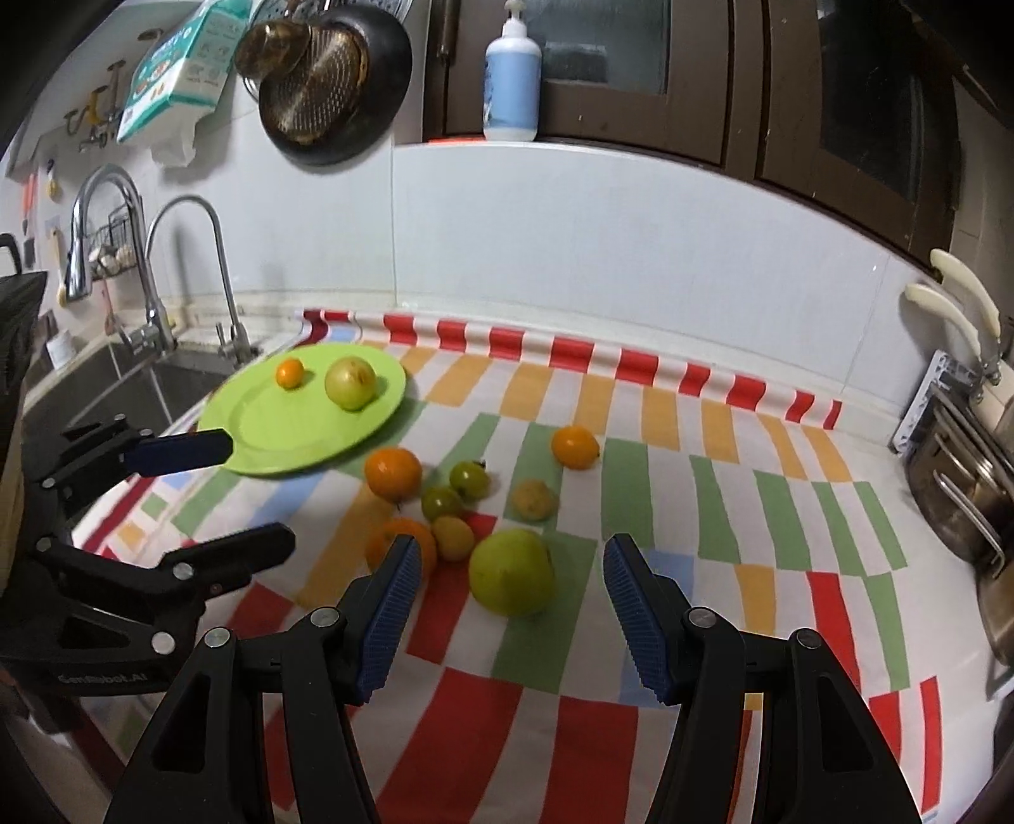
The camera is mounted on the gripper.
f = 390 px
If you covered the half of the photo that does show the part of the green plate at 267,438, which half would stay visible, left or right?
right
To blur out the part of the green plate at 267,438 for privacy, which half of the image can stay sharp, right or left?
right
